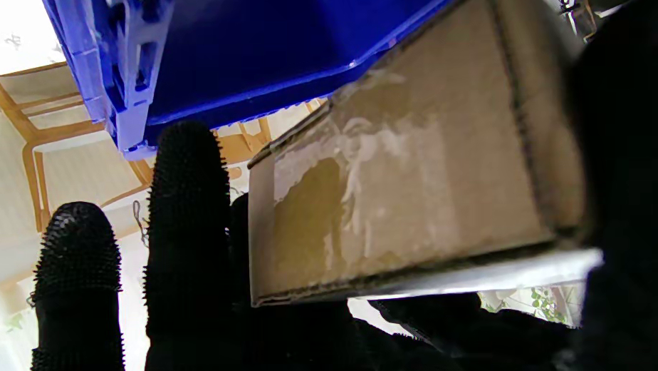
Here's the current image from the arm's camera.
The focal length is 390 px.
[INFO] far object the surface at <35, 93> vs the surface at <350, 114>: surface at <35, 93>
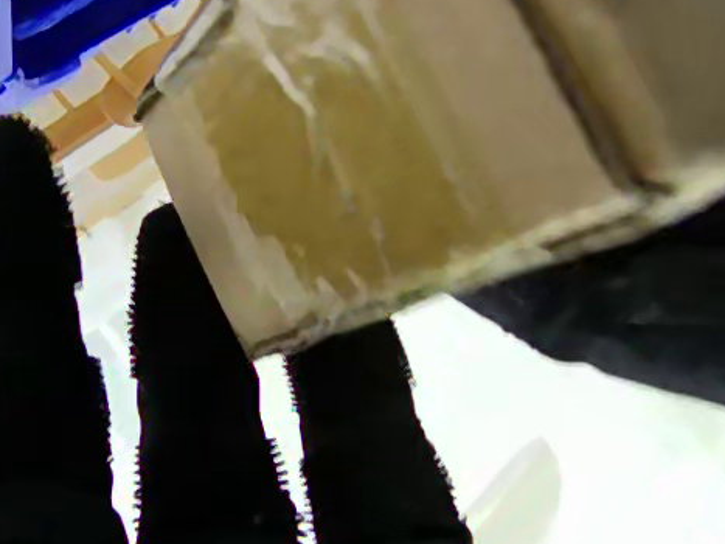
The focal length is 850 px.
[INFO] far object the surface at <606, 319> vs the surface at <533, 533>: surface at <533, 533>
